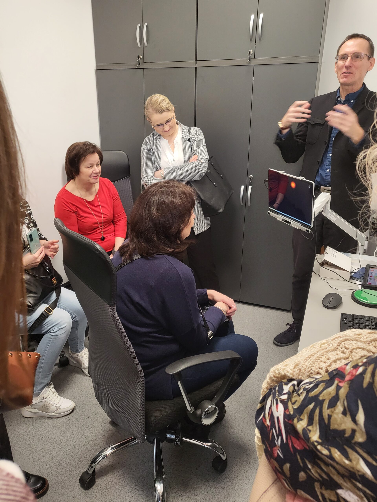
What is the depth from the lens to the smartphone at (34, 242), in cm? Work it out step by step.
Edges: (31, 230), (36, 252)
Real size parallel to the image plane ≈ 11.0 cm
Apparent size = √((36 - 31)² + (252 - 230)²) = 23 px
Focal length ≈ 380 px
Distance from the camera = focal length × real size / apparent size = 380 × 11.0 / 23 = 181.7 cm
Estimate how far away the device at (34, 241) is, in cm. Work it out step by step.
Edges: (31, 230), (36, 252)
Real size parallel to the image plane ≈ 11.0 cm
Apparent size = √((36 - 31)² + (252 - 230)²) = 23 px
Distance from the camera = focal length × real size / apparent size = 380 × 11.0 / 23 = 181.7 cm
